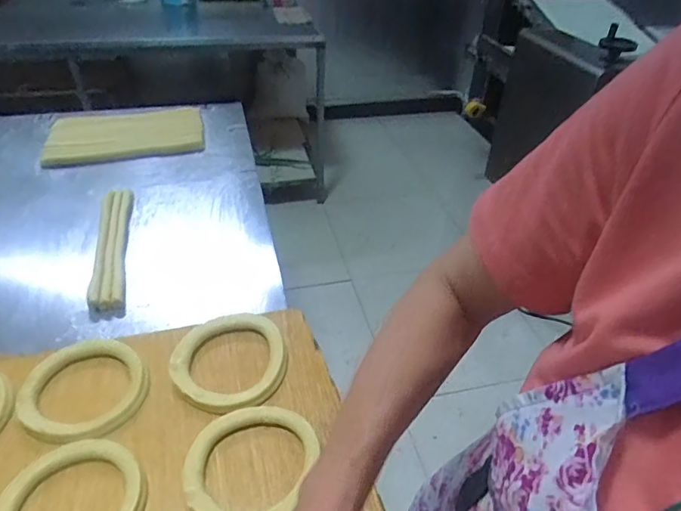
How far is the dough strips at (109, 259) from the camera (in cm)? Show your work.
Edge pixels: (115, 190), (104, 313)
Real size ≈ 21.6 cm
Size in the image = √((115 − 104)² + (313 − 190)²) = 123 px
Focal length ≈ 480 px
Depth = focal length × real size / size in the image = 480 × 21.6 / 123 = 84.3 cm
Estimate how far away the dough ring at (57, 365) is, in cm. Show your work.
Edge pixels: (17, 393), (147, 392)
Real size ≈ 16.1 cm
Size in the image = √((147 − 17)² + (393 − 392)²) = 130 px
Depth = focal length × real size / size in the image = 480 × 16.1 / 130 = 59.4 cm
